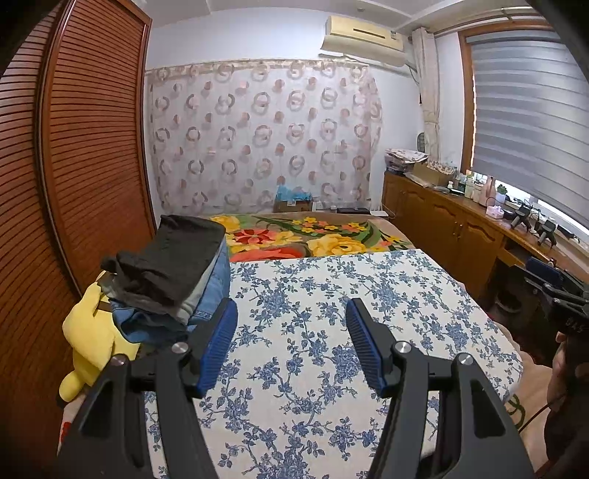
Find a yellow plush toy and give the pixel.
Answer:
(92, 332)

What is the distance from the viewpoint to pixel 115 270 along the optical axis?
240 millimetres

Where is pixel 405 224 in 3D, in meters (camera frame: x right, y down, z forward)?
(1.067, -0.186, 1.971)

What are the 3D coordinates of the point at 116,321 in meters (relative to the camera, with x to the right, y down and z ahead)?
(-0.231, 0.101, 0.216)

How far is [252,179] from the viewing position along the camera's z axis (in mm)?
2065

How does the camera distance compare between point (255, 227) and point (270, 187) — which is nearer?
point (255, 227)

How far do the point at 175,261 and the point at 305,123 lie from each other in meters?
1.976

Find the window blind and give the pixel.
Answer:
(530, 118)

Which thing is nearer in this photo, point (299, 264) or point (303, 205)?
point (299, 264)

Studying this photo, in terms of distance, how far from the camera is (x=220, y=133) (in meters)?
1.812

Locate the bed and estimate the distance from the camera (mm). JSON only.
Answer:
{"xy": [331, 295], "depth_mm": 430}

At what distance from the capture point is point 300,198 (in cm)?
207.9

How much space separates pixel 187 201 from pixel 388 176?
206.0 centimetres

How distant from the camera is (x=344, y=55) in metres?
1.575

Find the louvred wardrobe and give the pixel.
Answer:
(85,147)

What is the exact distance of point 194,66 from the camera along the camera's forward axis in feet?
4.773

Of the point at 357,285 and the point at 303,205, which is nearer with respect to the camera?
the point at 357,285

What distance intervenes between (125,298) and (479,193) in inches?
79.11

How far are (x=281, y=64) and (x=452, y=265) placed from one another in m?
2.215

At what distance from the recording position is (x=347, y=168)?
210.0 cm

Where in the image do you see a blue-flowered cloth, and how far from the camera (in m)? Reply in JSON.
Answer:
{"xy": [331, 332], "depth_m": 0.350}

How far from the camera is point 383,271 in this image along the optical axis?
19.64 inches
